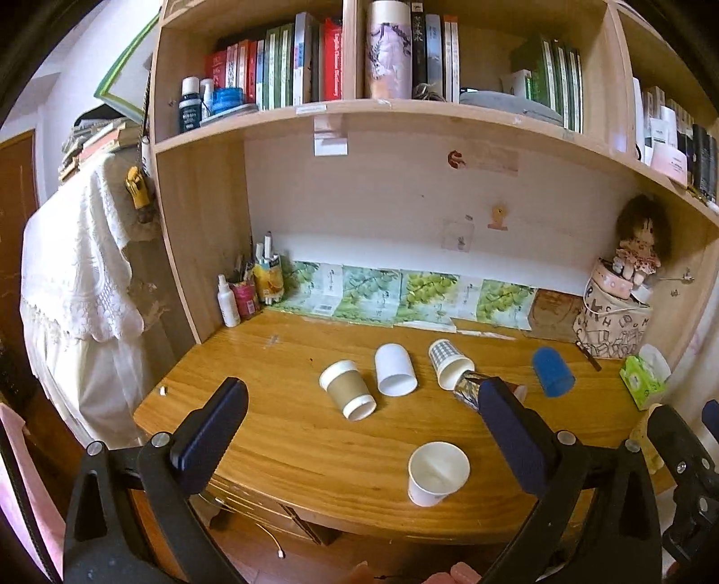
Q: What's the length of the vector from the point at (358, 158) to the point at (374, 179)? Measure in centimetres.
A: It comes to 6.3 centimetres.
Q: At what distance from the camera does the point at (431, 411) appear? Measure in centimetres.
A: That's 43.4 centimetres.
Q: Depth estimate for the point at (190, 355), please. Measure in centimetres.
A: It's roughly 54.1 centimetres from the lens.
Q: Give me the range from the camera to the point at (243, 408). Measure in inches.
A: 4.0 inches from the camera.
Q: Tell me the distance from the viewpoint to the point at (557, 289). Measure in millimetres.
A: Estimated at 598 millimetres.
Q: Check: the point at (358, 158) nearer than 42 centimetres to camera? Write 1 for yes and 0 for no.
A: 0
